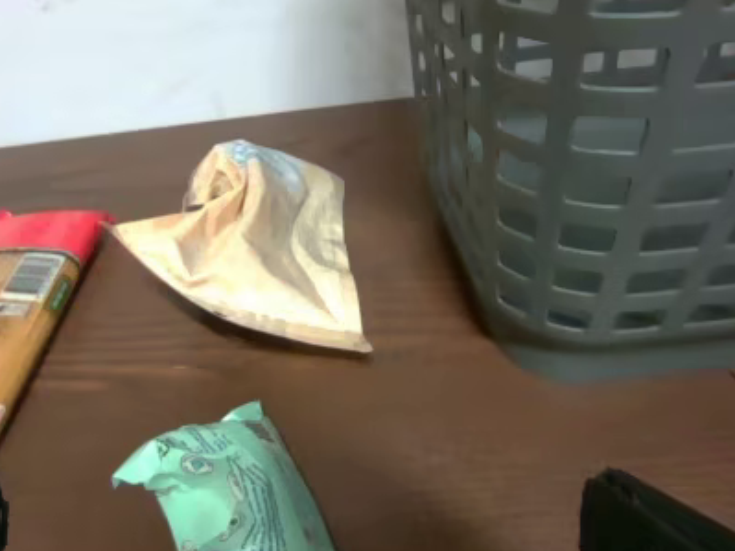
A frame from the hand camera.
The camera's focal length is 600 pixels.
**Operator question: how far should I jog the arm left/right and up/down to center on the basket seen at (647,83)?**
The offset is 118 mm to the right and 47 mm up.

**depth from camera for the basket**
Maybe 195 mm.

